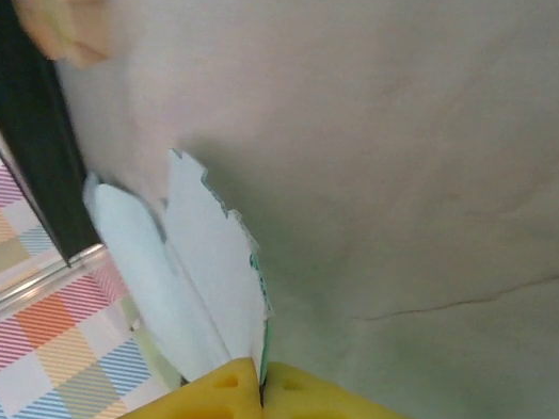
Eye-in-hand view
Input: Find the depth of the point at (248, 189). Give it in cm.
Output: 12.6 centimeters.
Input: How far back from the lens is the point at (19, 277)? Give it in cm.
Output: 79.1 centimeters.
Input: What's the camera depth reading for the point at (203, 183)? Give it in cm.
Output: 13.0 centimeters.
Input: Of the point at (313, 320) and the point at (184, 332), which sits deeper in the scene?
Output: The point at (184, 332).
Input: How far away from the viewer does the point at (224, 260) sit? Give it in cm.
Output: 13.6 centimeters.
